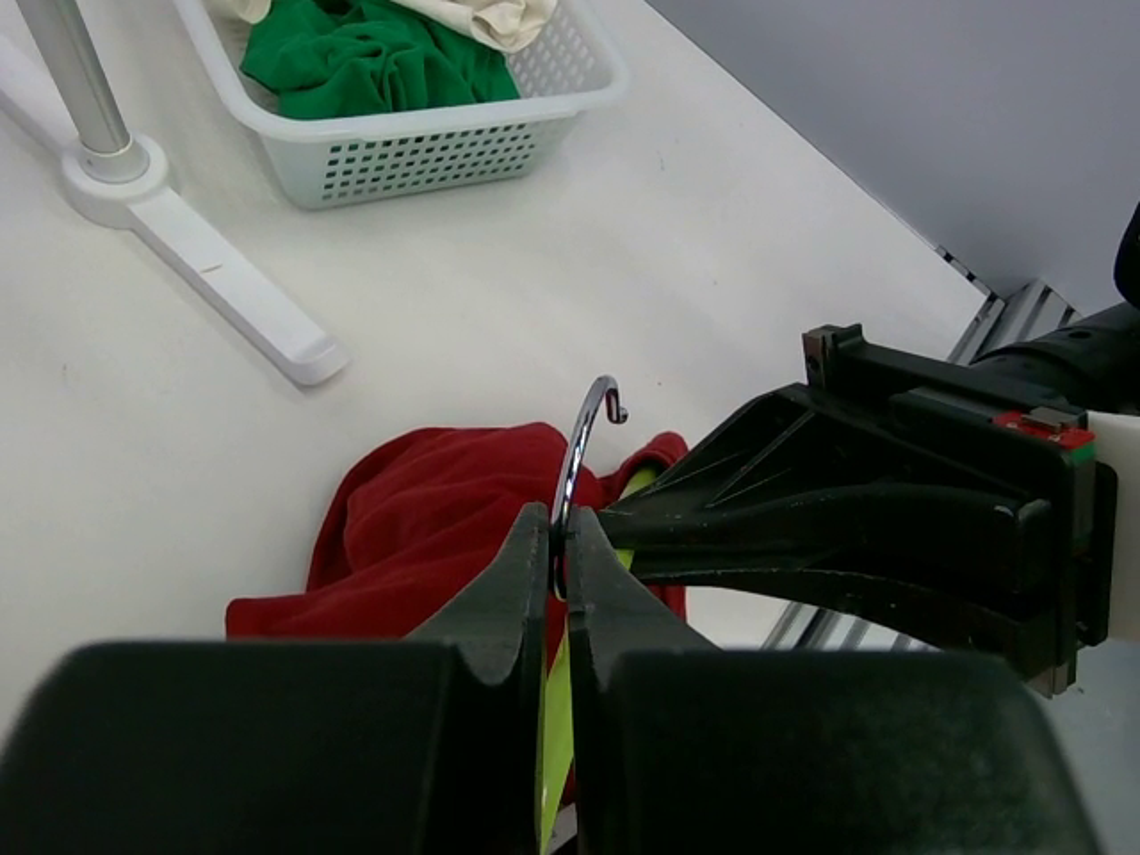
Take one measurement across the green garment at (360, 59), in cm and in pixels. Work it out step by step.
Real size ≈ 17.3 cm
Edges: (244, 59), (503, 59)
Size in pixels = 503 − 244 = 259 px
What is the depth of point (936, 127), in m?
0.677
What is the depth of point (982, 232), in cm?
70.8
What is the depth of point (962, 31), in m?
0.618
